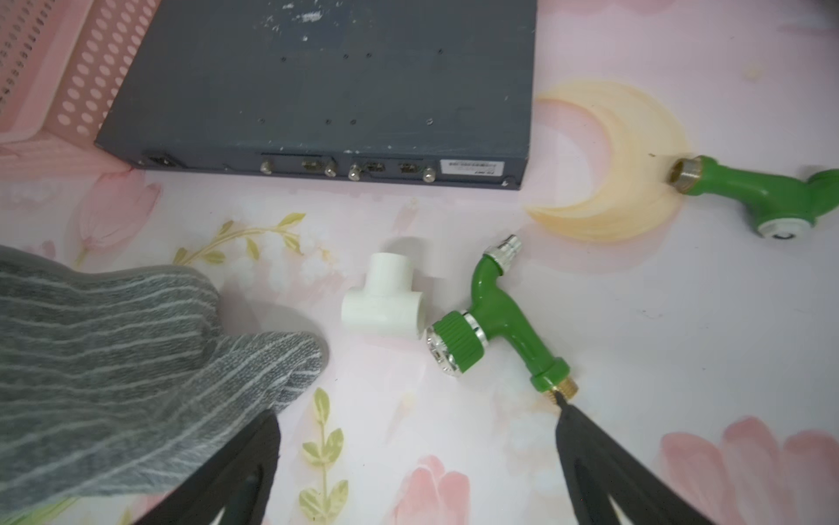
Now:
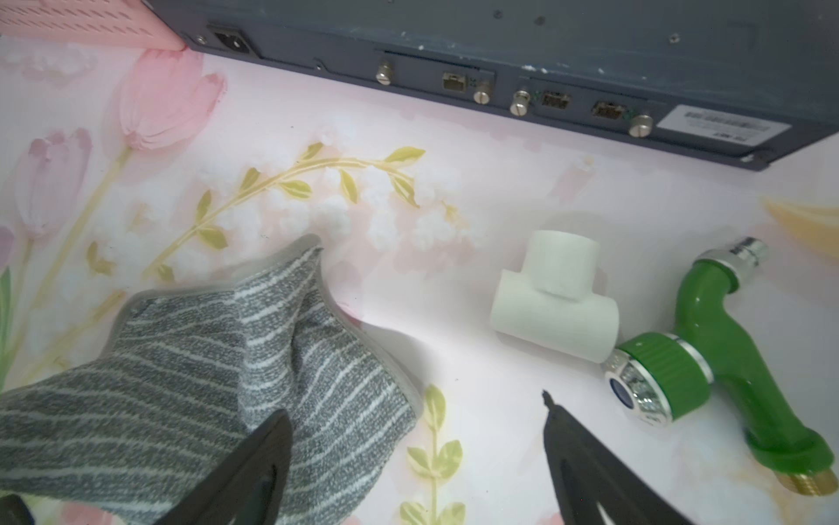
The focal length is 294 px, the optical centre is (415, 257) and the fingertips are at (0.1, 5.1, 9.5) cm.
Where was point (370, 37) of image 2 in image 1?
[249, 146]
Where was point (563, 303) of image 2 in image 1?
[385, 303]
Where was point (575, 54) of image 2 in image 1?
[374, 139]
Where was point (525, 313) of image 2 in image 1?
[363, 315]
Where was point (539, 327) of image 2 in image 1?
[372, 324]
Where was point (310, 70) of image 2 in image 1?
[222, 171]
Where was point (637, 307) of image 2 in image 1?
[455, 295]
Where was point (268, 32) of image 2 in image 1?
[185, 152]
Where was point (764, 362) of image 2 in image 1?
[524, 317]
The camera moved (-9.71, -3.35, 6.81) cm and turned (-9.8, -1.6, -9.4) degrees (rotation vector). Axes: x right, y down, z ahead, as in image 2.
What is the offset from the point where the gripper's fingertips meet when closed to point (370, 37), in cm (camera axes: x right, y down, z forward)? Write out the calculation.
Same point in image 1: (249, 146)
Lens distortion: small
Corrected for the turn = (249, 146) rotated by (9.8, 1.6, 9.4) degrees = (271, 58)
Shift in x = 271 - 370 = -99 px
Pixels from centre = 271 - 415 = -144 px
Depth = (focal length * move right - pixels from centre * move ahead) / shift = (294 * (-9.71) - (-144) * 6.81) / (-99) = (-2854.74 - (-980.64)) / (-99) = -1874.1 / (-99) = 18.9 cm
Right of the camera: about -2.9 cm
Down from the camera: about -13.2 cm
Offset = (right, down, depth) - fingertips = (-2.9, -13.2, 18.9) - (0.1, 5.1, 9.5) = (-3.0, -18.3, 9.4) cm
Between the fingers? no
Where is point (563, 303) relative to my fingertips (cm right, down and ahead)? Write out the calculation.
Same point in image 1: (385, 303)
Lens distortion: small
Corrected for the turn = (385, 303) rotated by (9.8, 1.6, 9.4) degrees = (391, 248)
Shift in x = 391 - 563 = -172 px
Pixels from centre = 391 - 415 = -24 px
Depth = (focal length * move right - pixels from centre * move ahead) / shift = (294 * (-9.71) - (-24) * 6.81) / (-172) = (-2854.74 - (-163.44)) / (-172) = -2691.3 / (-172) = 15.6 cm
Right of the camera = (x - centre x) * depth / focal length = (563 - 415) * 15.6 / 294 = 7.9 cm
Down from the camera = (y - centre y) * depth / focal length = (303 - 257) * 15.6 / 294 = 2.4 cm
Offset = (right, down, depth) - fingertips = (7.9, 2.4, 15.6) - (0.1, 5.1, 9.5) = (7.8, -2.7, 6.1) cm
Between the fingers? no
